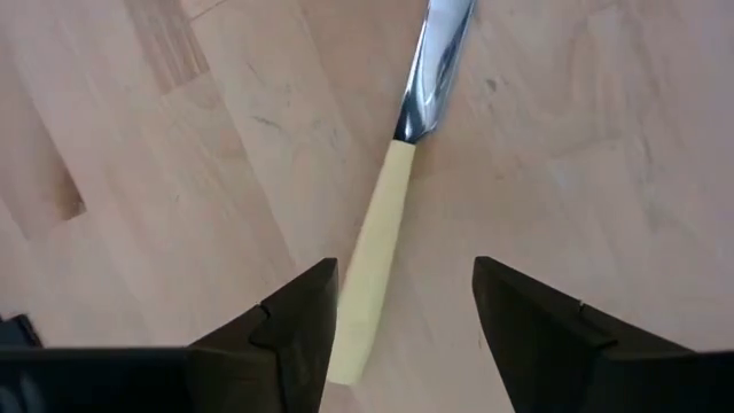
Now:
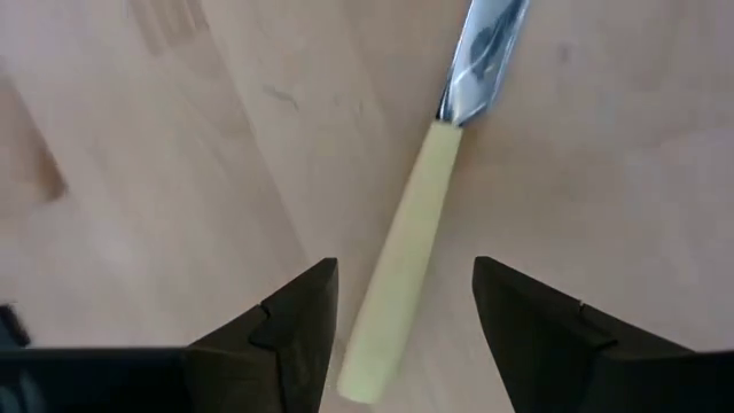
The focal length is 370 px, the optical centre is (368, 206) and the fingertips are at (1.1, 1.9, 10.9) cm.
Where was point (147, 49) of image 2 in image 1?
[158, 90]
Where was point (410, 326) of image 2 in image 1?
[380, 313]
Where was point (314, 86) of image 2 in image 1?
[296, 114]
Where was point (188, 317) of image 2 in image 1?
[186, 318]
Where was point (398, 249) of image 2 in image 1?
[366, 246]
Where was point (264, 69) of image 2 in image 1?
[254, 101]
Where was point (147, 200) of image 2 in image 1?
[154, 215]
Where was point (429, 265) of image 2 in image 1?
[394, 262]
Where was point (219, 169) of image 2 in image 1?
[217, 185]
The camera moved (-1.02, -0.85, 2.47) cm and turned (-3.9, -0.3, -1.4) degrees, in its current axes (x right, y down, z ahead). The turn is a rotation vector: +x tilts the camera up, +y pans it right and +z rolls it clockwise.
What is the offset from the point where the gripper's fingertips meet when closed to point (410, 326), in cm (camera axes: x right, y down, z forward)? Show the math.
In image 1: (380, 313)
Lens distortion: small
Corrected for the turn = (380, 313) rotated by (3.9, 0.3, 1.4) degrees = (379, 286)
Parallax in y = 286 - 326 = -40 px
Pixels from centre = 286 - 206 = 80 px
Depth = (focal length * move down - pixels from centre * move ahead) / parallax = (370 * (-0.85) - 80 * 2.47) / (-40) = (-314.5 - 197.6) / (-40) = -512.1 / (-40) = 12.8 cm
Right of the camera = (x - centre x) * depth / focal length = (410 - 368) * 12.8 / 370 = 1.5 cm
Down from the camera = (y - centre y) * depth / focal length = (326 - 206) * 12.8 / 370 = 4.2 cm
From the fingertips = (right, down, depth) - fingertips = (1.5, 4.2, 12.8) - (1.1, 1.9, 10.9) = (0.4, 2.3, 1.9) cm
Between the fingers? no
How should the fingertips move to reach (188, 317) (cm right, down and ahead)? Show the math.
In image 1: (186, 318)
Lens distortion: small
Corrected for the turn = (186, 318) rotated by (3.9, 0.3, 1.4) degrees = (189, 286)
Parallax in y = 286 - 317 = -31 px
Pixels from centre = 286 - 206 = 80 px
Depth = (focal length * move down - pixels from centre * move ahead) / parallax = (370 * (-0.85) - 80 * 2.47) / (-31) = (-314.5 - 197.6) / (-31) = -512.1 / (-31) = 16.5 cm
Right of the camera = (x - centre x) * depth / focal length = (188 - 368) * 16.5 / 370 = -8.0 cm
Down from the camera = (y - centre y) * depth / focal length = (317 - 206) * 16.5 / 370 = 5.0 cm
From the fingertips = (right, down, depth) - fingertips = (-8.0, 5.0, 16.5) - (1.1, 1.9, 10.9) = (-9.1, 3.1, 5.6) cm
Between the fingers? no
